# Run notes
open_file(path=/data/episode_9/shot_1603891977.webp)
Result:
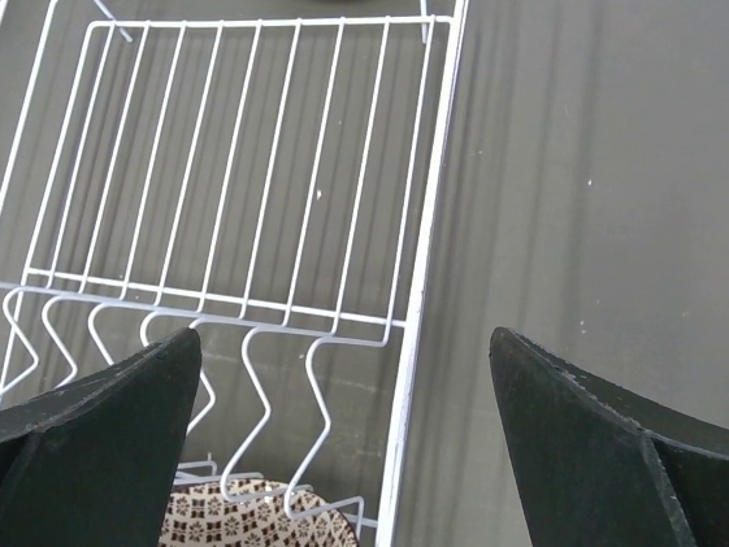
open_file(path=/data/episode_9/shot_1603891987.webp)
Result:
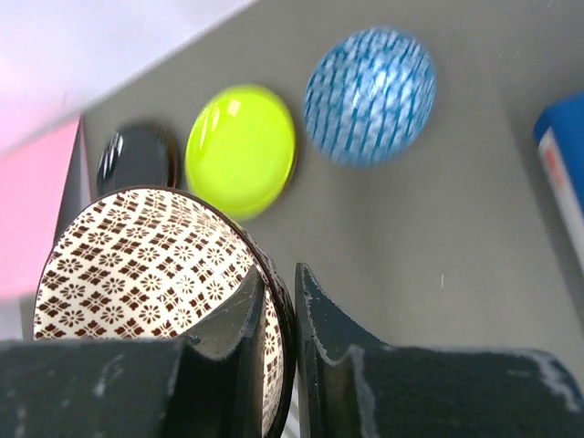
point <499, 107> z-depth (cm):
31.2
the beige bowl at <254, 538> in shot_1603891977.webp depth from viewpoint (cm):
27.6
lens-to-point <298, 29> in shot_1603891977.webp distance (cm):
36.2
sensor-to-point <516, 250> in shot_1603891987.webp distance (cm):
30.3
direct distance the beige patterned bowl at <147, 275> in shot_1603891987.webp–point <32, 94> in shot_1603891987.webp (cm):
54.1
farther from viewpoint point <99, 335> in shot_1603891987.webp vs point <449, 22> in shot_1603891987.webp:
point <449, 22> in shot_1603891987.webp
